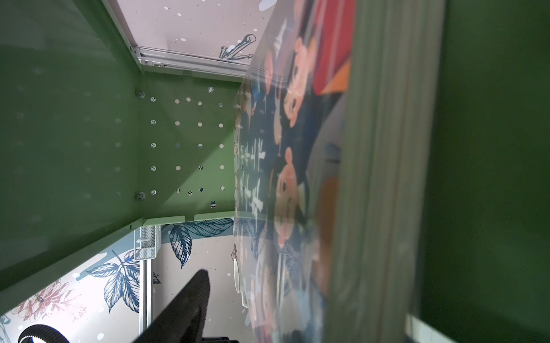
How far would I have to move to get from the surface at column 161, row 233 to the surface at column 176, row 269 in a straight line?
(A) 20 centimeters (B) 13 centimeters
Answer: (B) 13 centimeters
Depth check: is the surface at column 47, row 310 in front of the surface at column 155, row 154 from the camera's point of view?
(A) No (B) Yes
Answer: (A) No
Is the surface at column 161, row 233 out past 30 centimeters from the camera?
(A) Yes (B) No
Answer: (A) Yes
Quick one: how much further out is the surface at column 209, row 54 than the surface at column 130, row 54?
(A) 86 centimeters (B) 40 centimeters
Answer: (B) 40 centimeters
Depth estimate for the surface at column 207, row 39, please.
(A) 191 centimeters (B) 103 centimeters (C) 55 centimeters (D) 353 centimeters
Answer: (C) 55 centimeters
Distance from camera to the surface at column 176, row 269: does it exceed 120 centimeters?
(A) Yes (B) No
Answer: (B) No
